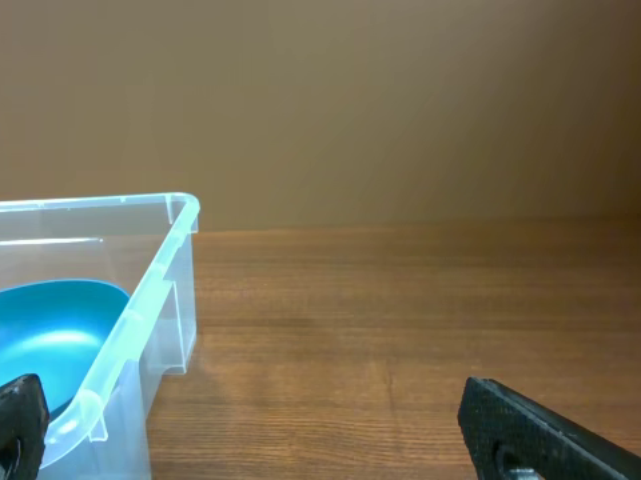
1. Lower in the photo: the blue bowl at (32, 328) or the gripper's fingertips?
the gripper's fingertips
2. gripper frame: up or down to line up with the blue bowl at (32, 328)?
down
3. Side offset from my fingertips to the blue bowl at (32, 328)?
left 20.3 cm
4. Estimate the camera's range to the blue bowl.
approximately 37.4 cm
